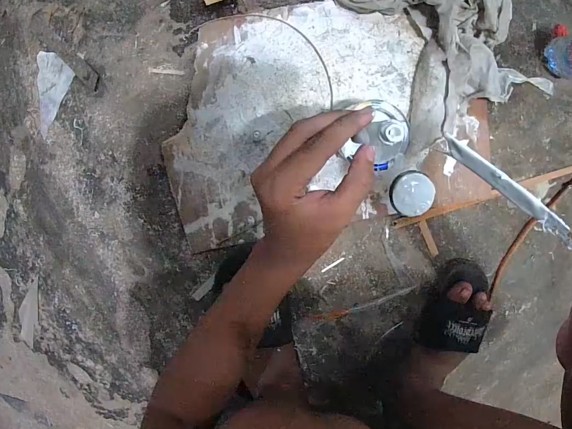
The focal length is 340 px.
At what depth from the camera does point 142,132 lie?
0.395m

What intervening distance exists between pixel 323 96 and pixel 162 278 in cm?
32.1

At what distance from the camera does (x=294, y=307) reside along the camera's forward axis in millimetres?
462

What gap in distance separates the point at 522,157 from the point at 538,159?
33 mm

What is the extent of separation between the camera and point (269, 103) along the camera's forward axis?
0.379 metres

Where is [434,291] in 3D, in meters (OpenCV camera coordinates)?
(0.215, 0.111, 0.446)

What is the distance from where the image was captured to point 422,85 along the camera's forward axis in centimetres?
34.8

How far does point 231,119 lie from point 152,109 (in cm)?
10.8

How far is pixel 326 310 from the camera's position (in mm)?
463

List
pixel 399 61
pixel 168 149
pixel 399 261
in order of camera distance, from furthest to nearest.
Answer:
1. pixel 399 261
2. pixel 168 149
3. pixel 399 61

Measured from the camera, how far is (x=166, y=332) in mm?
473

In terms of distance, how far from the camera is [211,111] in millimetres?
382

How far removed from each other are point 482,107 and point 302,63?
0.773 ft

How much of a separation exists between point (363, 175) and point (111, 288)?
398 millimetres

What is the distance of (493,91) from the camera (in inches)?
13.03

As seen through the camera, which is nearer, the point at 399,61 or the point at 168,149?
the point at 399,61

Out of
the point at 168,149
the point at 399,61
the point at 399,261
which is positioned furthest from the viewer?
the point at 399,261

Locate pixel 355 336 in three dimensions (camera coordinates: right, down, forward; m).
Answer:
(0.102, 0.183, 0.475)

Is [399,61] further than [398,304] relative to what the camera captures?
No

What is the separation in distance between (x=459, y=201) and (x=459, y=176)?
0.035 m

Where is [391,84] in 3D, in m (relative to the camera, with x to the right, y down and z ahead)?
(0.119, -0.159, 0.369)

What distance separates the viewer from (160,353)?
0.475 m
